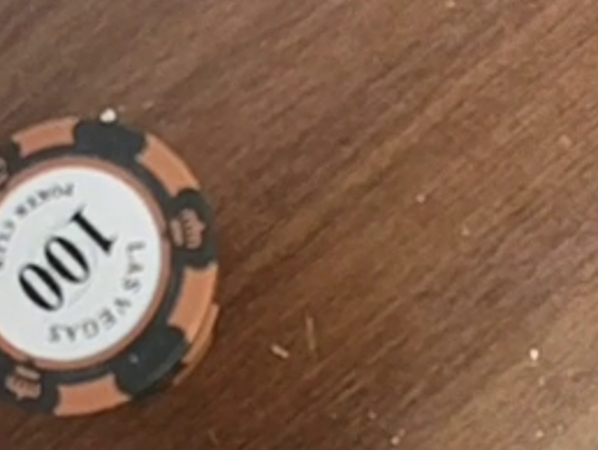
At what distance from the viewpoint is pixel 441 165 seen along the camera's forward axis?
0.142m

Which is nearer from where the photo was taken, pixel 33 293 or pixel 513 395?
pixel 33 293

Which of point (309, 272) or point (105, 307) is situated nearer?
point (105, 307)

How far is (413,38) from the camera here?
14.9cm

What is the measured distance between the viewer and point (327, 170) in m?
0.142

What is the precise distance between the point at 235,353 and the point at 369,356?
0.93 inches

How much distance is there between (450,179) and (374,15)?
0.036 metres

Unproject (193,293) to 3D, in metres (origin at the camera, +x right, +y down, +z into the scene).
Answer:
(-0.013, 0.008, 0.097)

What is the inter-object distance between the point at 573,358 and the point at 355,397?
4.0 centimetres

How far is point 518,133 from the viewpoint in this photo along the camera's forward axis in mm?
143

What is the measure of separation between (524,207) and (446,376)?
0.113 ft

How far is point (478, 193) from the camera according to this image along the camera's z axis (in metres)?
0.140

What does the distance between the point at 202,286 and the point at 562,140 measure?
0.264 feet

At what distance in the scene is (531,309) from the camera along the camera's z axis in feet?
0.441

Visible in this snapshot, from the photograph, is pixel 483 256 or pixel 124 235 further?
pixel 483 256

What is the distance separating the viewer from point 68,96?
14.9 centimetres

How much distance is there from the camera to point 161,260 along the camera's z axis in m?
0.098

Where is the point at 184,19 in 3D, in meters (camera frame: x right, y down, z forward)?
(-0.022, -0.041, 0.152)

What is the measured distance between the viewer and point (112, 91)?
0.149m

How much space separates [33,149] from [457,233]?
0.075m

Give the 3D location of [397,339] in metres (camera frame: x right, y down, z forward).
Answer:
(0.017, 0.020, 0.134)
